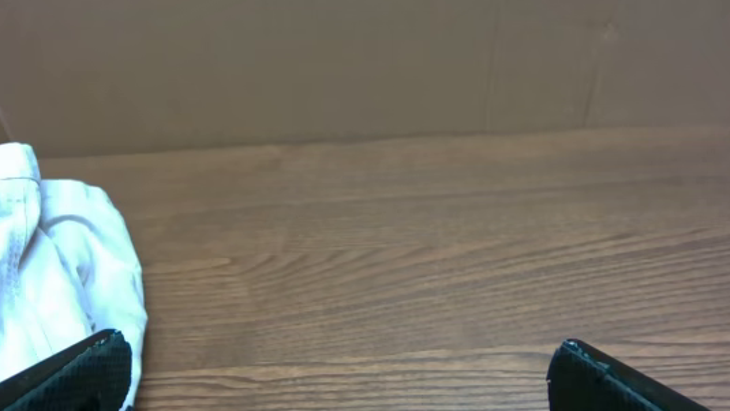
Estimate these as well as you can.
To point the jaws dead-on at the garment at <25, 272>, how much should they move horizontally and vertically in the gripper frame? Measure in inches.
8.2 inches left and 3.8 inches down.

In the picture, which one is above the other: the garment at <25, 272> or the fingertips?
The garment at <25, 272>.

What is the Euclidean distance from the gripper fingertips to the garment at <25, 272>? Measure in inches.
About 11.2 inches.

